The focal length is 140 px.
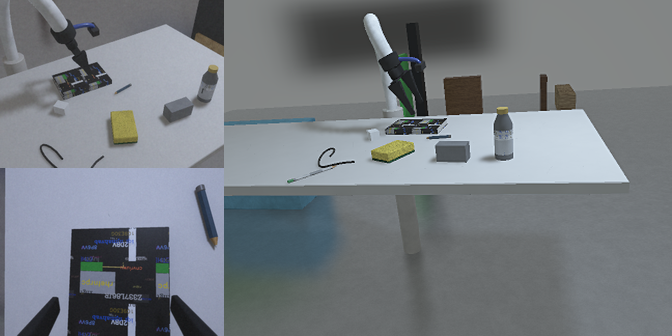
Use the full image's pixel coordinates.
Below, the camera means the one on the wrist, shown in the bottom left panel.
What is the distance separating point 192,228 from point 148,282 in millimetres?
97

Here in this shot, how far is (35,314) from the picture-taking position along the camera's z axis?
0.227 meters

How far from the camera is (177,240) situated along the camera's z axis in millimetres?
199

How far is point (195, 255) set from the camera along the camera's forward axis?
7.64 inches

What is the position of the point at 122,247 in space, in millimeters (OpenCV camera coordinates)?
(15, -6, 191)

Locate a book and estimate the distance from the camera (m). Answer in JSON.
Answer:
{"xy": [119, 282], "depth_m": 0.188}

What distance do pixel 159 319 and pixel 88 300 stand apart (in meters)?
0.094

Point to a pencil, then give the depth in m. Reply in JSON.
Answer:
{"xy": [207, 214], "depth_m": 0.186}

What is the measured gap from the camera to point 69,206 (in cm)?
23.2

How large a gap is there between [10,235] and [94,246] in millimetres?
159

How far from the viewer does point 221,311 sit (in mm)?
184

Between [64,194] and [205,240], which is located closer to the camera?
[205,240]

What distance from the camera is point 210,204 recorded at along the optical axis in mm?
196

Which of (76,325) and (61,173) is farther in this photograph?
(61,173)

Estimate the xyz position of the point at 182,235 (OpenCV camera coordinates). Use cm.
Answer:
(9.7, -2.3, 19.9)

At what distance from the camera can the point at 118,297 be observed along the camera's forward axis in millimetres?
187

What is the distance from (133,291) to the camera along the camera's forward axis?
0.604 feet

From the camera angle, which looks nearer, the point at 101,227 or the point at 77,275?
the point at 77,275

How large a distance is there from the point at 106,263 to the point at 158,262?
0.224ft
